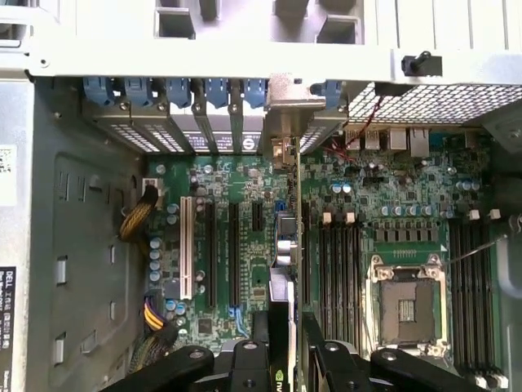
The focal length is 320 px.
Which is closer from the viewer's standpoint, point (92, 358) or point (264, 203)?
point (92, 358)

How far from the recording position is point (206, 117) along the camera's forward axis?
18.5 centimetres

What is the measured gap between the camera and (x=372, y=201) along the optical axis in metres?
0.295

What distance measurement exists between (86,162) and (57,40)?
6.9 cm

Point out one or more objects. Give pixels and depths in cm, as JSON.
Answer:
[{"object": "motherboard", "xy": [407, 196], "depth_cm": 29.8}, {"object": "gpu", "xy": [284, 282], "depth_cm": 13.0}]

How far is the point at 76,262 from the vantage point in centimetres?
17.4

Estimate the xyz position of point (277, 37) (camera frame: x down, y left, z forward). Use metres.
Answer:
(-0.161, -0.017, 0.315)

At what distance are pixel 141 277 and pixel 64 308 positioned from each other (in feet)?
0.373

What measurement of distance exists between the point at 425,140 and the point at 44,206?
0.275m

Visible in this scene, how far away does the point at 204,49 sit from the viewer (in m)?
0.138

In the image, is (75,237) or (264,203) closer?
(75,237)

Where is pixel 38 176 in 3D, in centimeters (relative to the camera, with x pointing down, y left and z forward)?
(-1.0, 9.8, 14.0)

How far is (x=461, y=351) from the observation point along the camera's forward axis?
0.956 ft

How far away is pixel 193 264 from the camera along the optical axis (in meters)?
0.277

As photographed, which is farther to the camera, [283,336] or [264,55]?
[264,55]

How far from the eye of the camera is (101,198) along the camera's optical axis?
204 mm

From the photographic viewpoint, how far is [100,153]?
20.1 cm

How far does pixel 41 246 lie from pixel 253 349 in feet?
0.357
